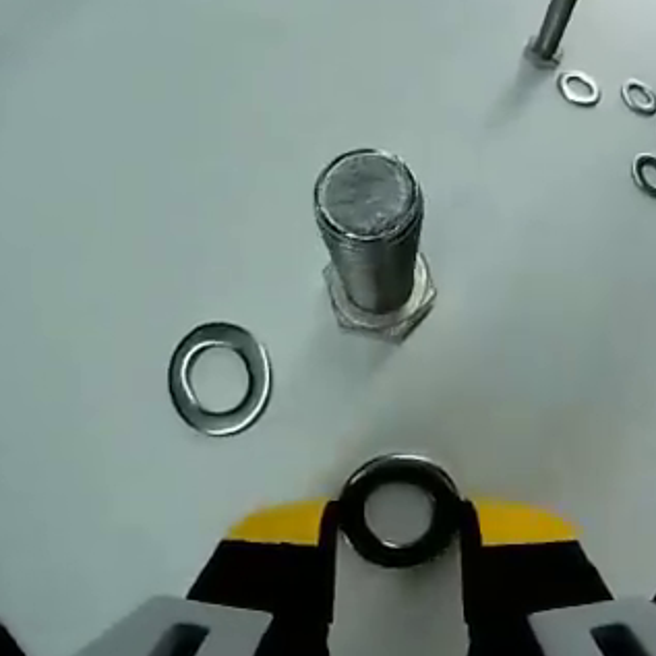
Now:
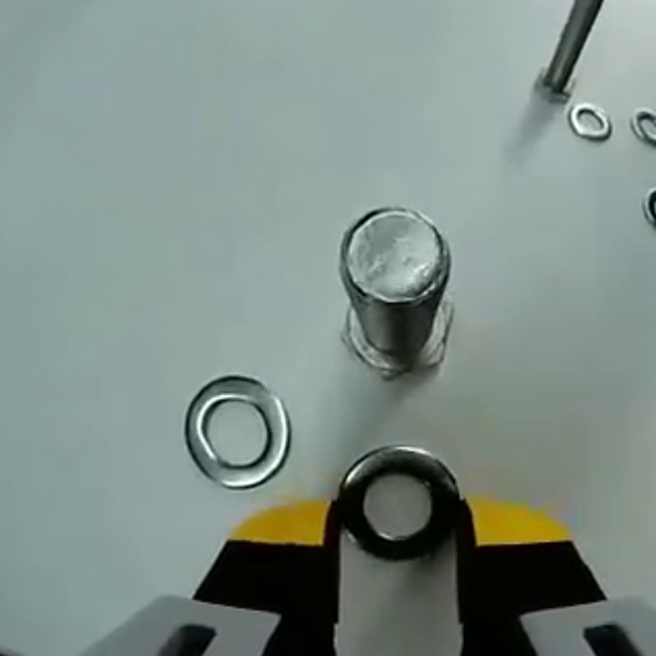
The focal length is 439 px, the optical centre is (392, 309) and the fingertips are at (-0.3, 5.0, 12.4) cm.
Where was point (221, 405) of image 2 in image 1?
[204, 352]
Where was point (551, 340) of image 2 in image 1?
[534, 302]
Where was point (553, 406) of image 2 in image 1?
[536, 371]
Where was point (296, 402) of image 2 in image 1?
[278, 352]
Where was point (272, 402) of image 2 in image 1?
[254, 346]
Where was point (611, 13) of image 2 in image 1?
out of view
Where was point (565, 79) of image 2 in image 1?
[554, 46]
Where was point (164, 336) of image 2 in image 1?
[151, 287]
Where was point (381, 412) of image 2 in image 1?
[364, 372]
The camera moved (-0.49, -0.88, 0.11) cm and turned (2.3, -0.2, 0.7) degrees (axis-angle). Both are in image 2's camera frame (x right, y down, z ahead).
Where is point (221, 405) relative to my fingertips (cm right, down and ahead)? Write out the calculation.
In image 1: (204, 352)
Lens distortion: too large to triangulate
Estimated depth ≈ 13.3 cm
Right of the camera ≈ -5.6 cm
Down from the camera ≈ 3.1 cm
From the fingertips = (right, down, depth) − fingertips = (-5.6, 3.1, 13.3) − (-0.3, 5.0, 12.4) = (-5.3, -1.9, 0.9) cm
Between the fingers? no
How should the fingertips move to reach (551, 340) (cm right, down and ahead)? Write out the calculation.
In image 1: (534, 302)
Lens distortion: too large to triangulate
Estimated depth ≈ 13.7 cm
Right of the camera ≈ 5.2 cm
Down from the camera ≈ 1.0 cm
From the fingertips = (right, down, depth) − fingertips = (5.2, 1.0, 13.7) − (-0.3, 5.0, 12.4) = (5.5, -4.0, 1.3) cm
Between the fingers? no
